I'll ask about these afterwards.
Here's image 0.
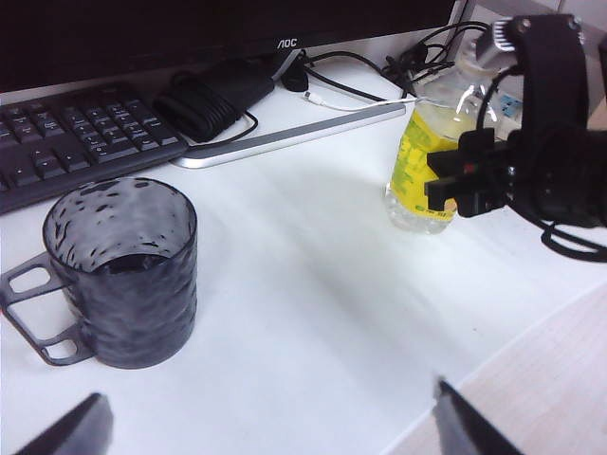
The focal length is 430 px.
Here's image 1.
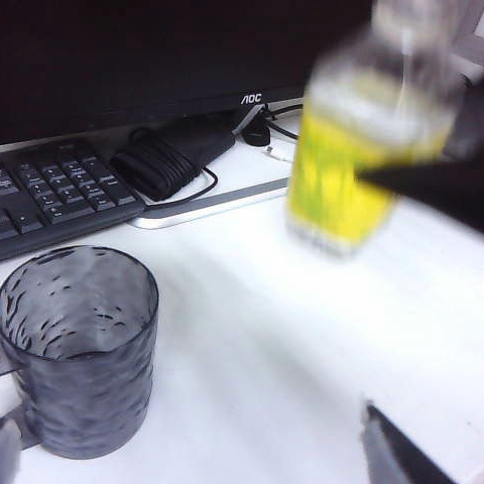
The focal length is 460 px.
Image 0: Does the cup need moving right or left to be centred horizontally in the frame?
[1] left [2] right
[2] right
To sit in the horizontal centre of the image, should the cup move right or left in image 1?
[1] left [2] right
[2] right
